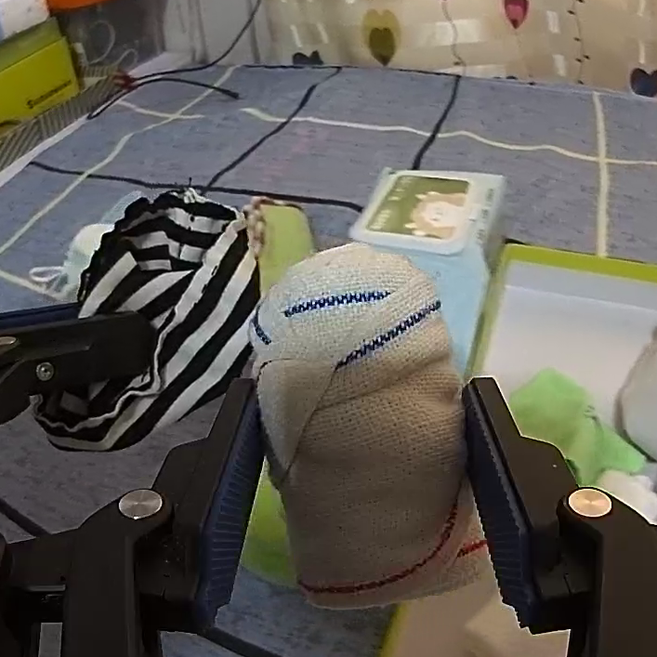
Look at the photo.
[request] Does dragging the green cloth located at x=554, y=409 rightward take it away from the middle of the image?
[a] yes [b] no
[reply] [a] yes
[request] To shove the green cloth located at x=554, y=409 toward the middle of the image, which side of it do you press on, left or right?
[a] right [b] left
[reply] [a] right
